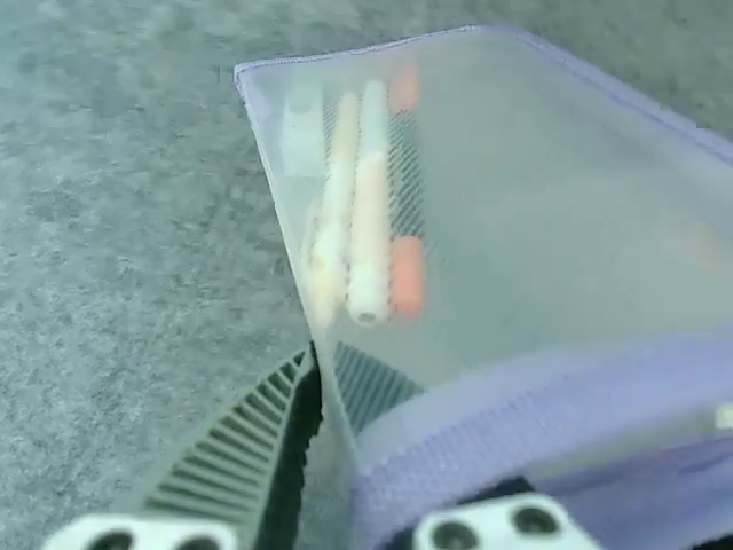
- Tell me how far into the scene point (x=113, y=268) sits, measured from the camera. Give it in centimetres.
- ~23.9 cm
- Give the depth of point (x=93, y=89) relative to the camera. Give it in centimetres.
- ~22.9 cm
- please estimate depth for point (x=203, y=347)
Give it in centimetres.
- ~25.0 cm
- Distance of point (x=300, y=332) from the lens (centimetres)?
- ~25.8 cm
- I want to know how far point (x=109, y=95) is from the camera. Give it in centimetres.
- ~23.0 cm
